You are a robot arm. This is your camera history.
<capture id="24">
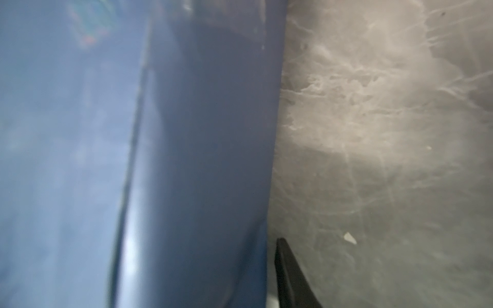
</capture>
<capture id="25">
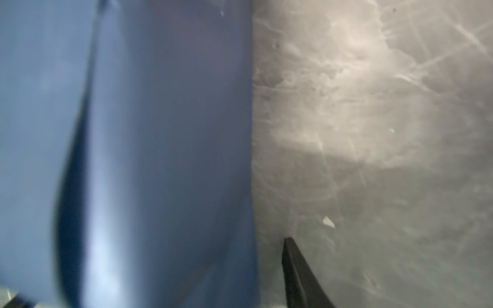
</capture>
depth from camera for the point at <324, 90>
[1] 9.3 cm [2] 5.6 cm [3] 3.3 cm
[1] 9.3 cm
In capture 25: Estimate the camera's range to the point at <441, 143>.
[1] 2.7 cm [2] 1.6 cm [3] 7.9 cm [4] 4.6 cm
[3] 7.9 cm
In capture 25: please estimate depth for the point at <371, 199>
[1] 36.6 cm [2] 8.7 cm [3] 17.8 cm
[2] 8.7 cm
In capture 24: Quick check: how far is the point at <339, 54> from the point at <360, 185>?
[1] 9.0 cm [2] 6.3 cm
[2] 6.3 cm
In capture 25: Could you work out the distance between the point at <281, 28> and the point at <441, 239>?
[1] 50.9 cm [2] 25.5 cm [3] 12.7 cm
[3] 12.7 cm
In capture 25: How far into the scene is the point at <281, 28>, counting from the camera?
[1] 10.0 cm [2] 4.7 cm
[1] 10.0 cm
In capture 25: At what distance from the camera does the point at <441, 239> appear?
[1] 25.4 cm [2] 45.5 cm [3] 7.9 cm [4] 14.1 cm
[3] 7.9 cm
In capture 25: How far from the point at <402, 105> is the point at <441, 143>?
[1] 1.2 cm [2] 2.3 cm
[2] 2.3 cm
